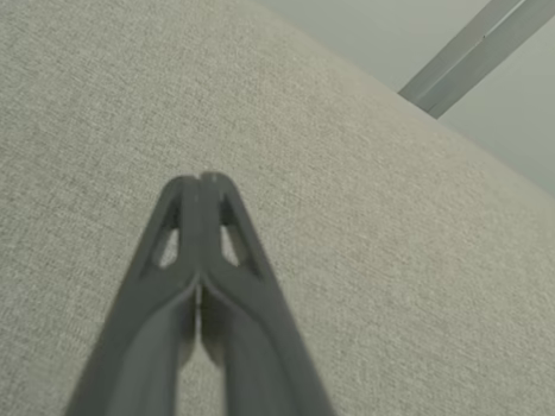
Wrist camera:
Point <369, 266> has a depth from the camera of 28 cm.
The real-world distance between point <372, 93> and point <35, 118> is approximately 29 cm.
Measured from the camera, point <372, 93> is 44 cm away.
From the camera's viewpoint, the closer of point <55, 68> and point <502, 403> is point <55, 68>.
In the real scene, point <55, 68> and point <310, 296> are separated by 14 cm, point to point.
